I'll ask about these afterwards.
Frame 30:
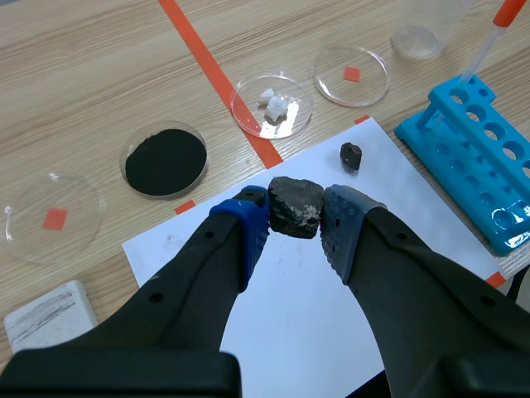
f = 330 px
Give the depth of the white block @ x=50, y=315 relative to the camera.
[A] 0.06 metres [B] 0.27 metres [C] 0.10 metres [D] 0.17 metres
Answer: B
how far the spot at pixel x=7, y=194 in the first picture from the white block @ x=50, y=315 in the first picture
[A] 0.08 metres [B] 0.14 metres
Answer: B
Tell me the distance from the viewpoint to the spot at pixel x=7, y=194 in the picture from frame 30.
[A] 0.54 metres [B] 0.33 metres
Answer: B
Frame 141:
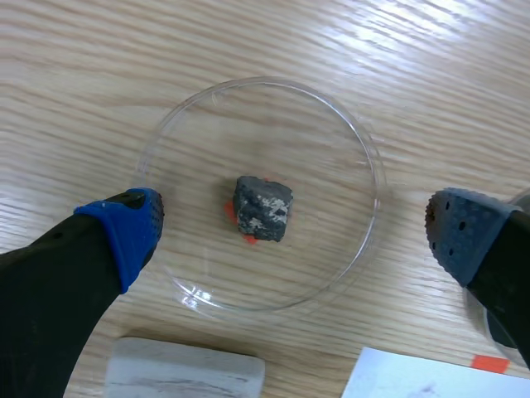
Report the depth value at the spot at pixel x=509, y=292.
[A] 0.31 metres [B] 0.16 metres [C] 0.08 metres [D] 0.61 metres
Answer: C
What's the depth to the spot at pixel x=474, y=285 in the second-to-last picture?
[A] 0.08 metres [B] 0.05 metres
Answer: A
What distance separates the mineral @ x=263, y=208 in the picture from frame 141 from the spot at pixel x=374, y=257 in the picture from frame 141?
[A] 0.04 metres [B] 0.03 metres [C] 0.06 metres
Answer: C
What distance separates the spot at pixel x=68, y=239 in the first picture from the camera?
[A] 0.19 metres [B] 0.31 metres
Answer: B
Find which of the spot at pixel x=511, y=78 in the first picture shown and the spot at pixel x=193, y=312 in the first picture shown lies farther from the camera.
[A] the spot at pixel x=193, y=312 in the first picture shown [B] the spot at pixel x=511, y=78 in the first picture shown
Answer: B
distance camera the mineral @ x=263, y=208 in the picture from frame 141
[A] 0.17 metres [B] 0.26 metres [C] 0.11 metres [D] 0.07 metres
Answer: C
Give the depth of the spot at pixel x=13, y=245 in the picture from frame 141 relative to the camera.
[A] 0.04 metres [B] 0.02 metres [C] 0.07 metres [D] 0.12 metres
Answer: D
